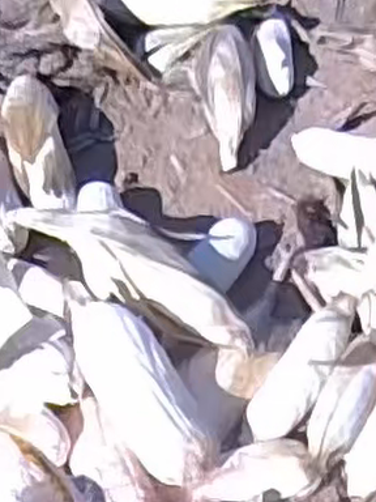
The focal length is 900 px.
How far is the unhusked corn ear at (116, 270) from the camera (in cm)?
92.8
